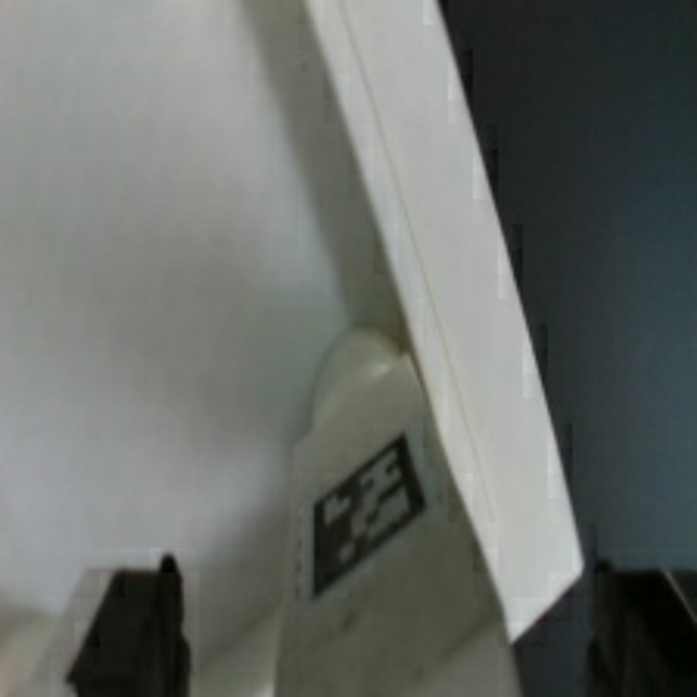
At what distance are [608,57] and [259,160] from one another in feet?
0.34

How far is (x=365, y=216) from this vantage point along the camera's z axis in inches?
5.75

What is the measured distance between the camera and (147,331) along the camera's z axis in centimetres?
14.6

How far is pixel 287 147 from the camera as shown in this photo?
142 mm

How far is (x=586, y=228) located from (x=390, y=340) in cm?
6.4

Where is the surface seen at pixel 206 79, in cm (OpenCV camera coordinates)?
(-4.1, -4.2, 13.8)

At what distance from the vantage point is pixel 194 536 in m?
0.15

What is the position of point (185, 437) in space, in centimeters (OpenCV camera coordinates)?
(-5.2, 1.6, 15.1)

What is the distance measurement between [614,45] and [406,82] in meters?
0.07

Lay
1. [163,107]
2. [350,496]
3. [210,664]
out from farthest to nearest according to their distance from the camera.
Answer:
[210,664] > [163,107] > [350,496]

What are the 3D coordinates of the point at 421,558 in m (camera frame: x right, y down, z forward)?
(0.011, 0.021, 0.083)

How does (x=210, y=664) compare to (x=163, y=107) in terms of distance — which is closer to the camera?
(x=163, y=107)

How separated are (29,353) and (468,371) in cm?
12.6

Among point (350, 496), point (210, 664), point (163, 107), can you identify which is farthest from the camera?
point (210, 664)

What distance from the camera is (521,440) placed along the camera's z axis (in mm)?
135

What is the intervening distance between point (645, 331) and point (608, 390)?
0.051ft

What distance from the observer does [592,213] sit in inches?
6.03

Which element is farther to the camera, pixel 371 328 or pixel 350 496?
pixel 371 328

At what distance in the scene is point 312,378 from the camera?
151 millimetres

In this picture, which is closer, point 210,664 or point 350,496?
point 350,496

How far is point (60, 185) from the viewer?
13.9 cm

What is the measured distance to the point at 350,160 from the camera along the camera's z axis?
144 mm

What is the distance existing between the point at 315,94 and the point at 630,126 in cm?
9.6
